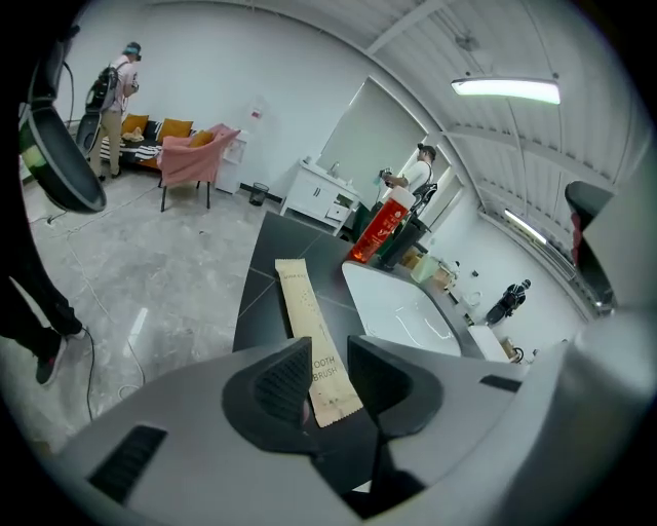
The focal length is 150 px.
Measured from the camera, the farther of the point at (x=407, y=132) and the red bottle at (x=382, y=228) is the point at (x=407, y=132).
